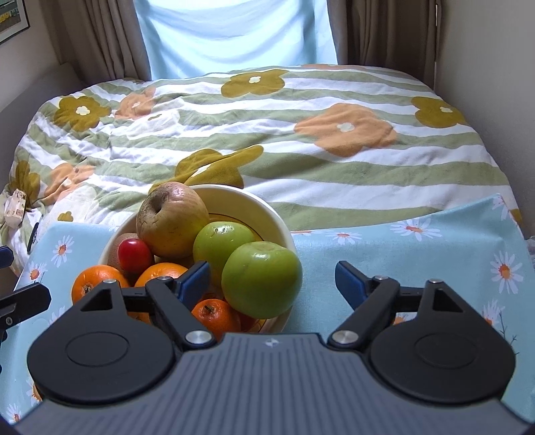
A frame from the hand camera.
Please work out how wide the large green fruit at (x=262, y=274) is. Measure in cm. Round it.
5 cm.
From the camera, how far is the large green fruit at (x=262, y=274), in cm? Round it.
14 cm.
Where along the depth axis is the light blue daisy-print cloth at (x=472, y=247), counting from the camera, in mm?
200 mm.
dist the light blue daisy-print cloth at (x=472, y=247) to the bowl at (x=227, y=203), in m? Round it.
0.27 m.
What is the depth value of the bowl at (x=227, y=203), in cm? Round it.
25 cm.
